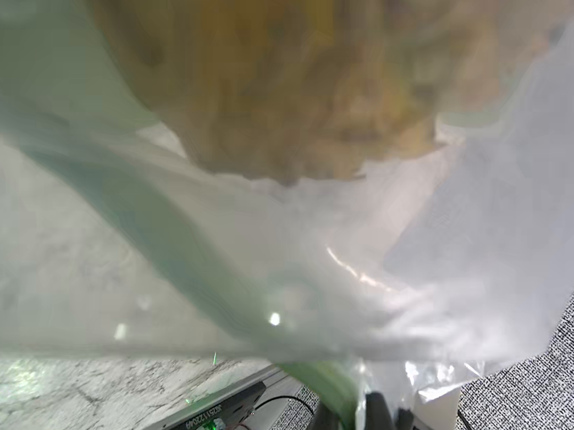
What's the extra depth of pixel x=379, y=387 beyond pixel x=313, y=386, in cm? No need to be exact.
4
What's the extra depth of pixel x=485, y=429 beyond pixel x=50, y=242, in cm? No need to be exact.
36
What's the extra depth of pixel x=141, y=389 beyond pixel x=335, y=401, in cm? No need to be exact.
16
